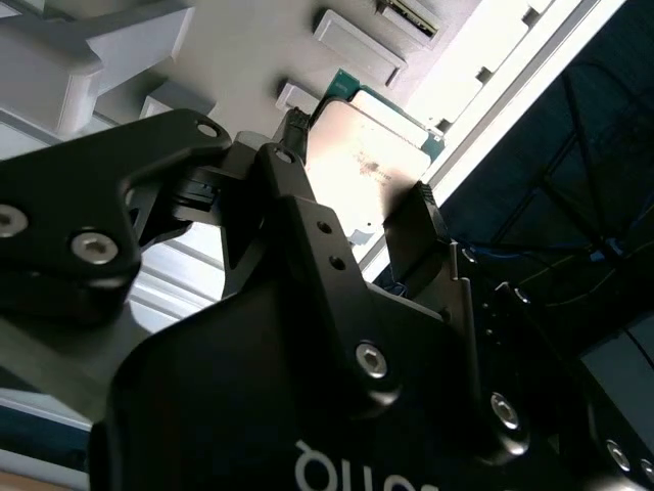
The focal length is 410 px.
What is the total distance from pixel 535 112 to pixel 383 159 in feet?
3.777

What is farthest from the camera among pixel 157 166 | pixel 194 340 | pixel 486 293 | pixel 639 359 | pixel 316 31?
pixel 639 359

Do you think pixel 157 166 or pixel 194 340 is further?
pixel 157 166

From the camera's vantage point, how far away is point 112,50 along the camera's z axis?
0.160 meters

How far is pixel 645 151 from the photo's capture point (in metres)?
1.159

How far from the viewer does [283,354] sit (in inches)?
2.77

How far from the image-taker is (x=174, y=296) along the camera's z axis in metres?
0.376

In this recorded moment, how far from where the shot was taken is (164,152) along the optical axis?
9.0 centimetres

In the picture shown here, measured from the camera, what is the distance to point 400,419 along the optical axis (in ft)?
0.229

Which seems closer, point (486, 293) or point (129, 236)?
point (129, 236)

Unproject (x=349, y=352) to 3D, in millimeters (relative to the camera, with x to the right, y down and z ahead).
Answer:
(4, 18, 66)

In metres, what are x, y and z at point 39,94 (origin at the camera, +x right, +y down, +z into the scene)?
(-0.093, -0.048, 0.130)

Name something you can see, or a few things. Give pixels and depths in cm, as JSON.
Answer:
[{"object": "cpu", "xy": [364, 153], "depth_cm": 14.4}]

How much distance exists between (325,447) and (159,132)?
0.077m

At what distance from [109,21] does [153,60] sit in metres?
0.059

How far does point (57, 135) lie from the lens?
0.457ft

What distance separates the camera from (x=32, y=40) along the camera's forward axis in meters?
0.122
